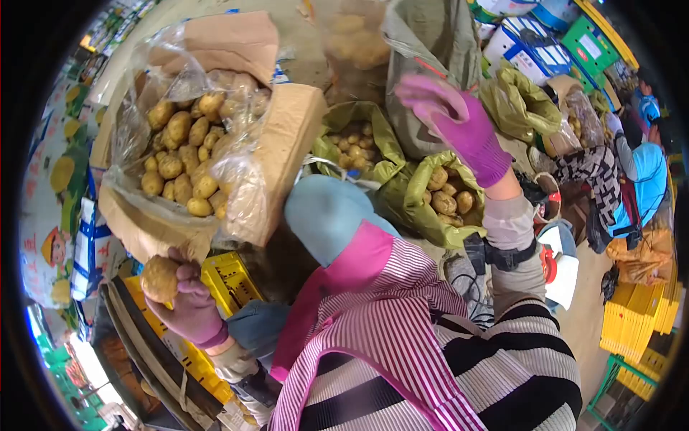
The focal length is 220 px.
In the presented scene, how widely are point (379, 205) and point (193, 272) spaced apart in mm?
594

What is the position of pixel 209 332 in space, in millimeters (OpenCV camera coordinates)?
(-224, 155, 261)

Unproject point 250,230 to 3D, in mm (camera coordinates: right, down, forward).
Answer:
(-164, -3, 321)

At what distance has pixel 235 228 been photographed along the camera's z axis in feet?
1.034

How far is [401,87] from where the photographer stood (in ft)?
0.724

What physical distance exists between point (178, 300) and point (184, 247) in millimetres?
89

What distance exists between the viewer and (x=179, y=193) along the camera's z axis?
427 mm

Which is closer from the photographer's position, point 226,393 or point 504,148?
point 226,393

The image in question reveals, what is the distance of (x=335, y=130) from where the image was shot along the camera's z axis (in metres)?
0.736

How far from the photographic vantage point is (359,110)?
23.15 inches

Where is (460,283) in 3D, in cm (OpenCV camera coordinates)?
(43.6, 21.1, 81.9)

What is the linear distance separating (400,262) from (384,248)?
4.6 cm

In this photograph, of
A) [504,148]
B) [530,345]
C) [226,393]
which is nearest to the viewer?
[530,345]

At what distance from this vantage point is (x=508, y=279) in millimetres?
262

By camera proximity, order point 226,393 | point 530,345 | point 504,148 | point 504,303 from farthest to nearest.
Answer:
1. point 504,148
2. point 226,393
3. point 504,303
4. point 530,345

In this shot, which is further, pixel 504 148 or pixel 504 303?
pixel 504 148

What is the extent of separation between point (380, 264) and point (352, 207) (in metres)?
0.112

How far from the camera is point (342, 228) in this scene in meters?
0.351

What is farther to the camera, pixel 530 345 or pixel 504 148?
pixel 504 148

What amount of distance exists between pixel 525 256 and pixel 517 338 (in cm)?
13.4

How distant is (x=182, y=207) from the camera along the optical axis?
43.2 cm

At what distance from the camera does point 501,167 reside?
19.6 centimetres

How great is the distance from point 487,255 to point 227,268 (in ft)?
2.797
